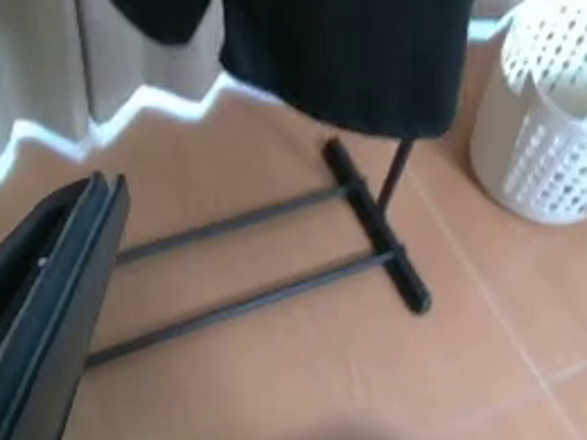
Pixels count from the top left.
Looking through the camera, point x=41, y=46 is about 49 inches away.
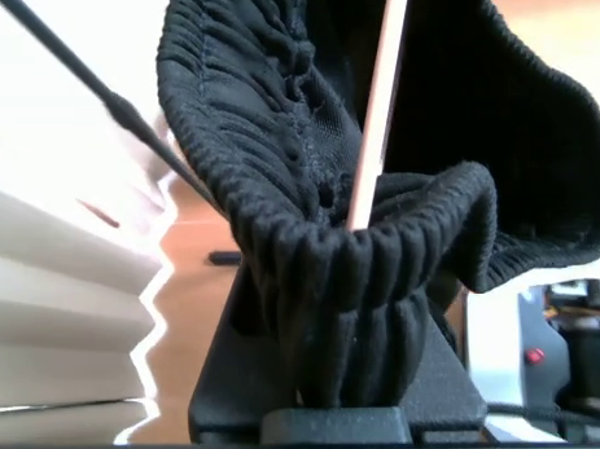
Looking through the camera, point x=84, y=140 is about 43 inches away.
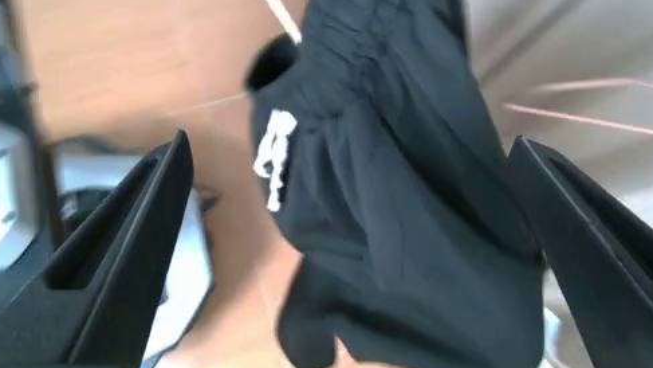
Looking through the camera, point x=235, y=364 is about 47 inches away.
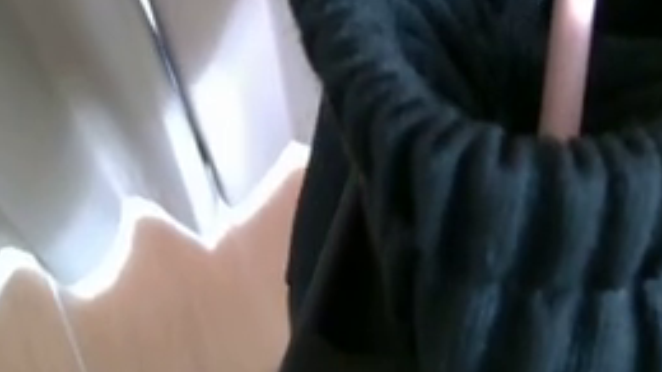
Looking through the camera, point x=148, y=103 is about 38 inches away.
